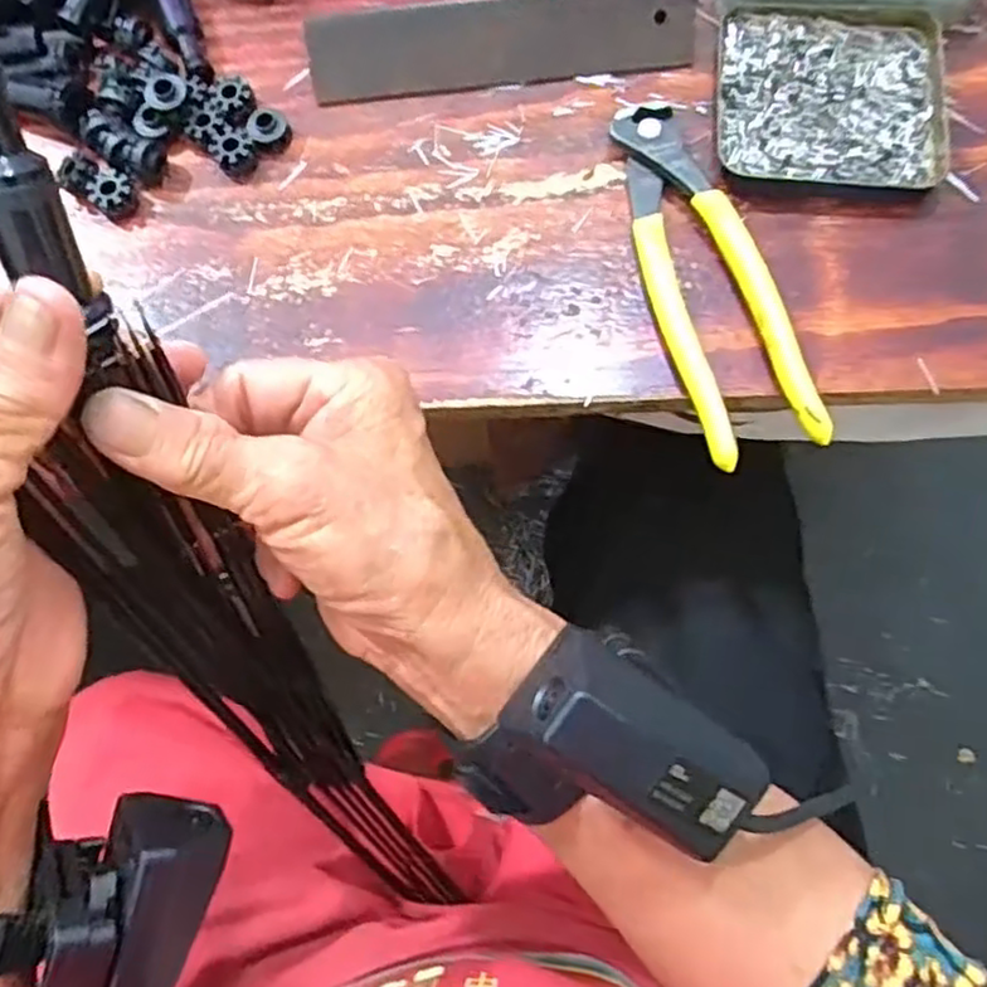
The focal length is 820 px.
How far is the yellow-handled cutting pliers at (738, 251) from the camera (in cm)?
33.9
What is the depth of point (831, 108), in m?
0.357
